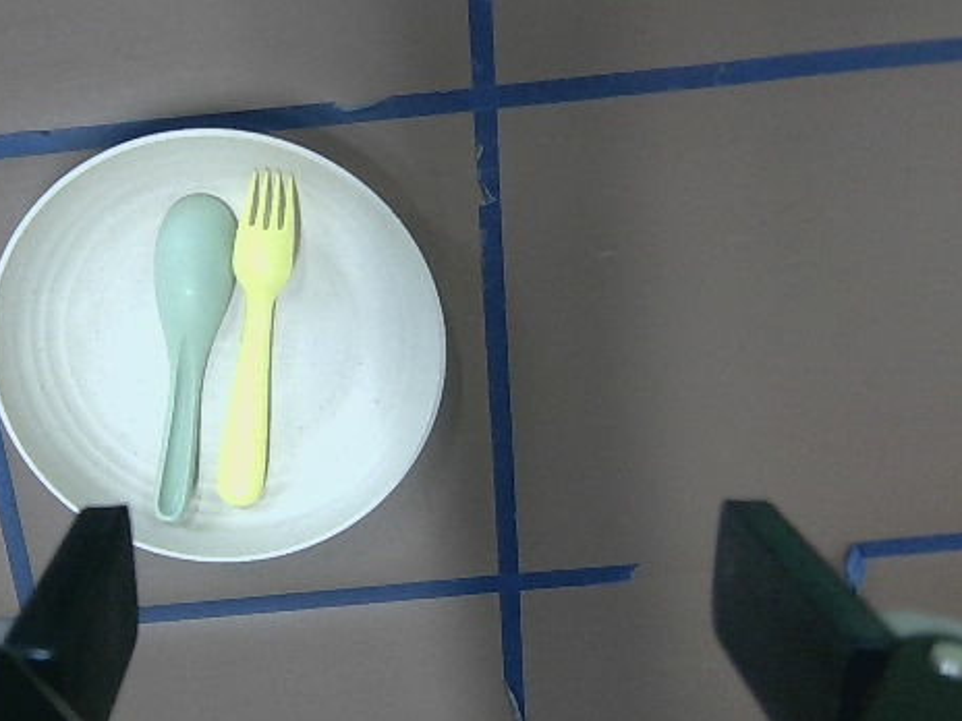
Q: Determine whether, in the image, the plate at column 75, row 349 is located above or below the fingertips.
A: Above.
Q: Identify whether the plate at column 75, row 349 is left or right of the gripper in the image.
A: Left.
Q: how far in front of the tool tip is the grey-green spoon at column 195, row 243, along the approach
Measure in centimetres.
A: 26.3 cm.
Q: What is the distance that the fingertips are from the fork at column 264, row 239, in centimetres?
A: 26.6 cm.
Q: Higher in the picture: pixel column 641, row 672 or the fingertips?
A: The fingertips.
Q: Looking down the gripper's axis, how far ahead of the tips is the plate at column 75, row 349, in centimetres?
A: 28.3 cm.
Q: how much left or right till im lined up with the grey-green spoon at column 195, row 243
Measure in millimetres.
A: Left by 85 mm.
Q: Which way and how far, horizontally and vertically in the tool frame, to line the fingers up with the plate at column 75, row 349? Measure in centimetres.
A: Left by 14.6 cm; down by 4.7 cm.
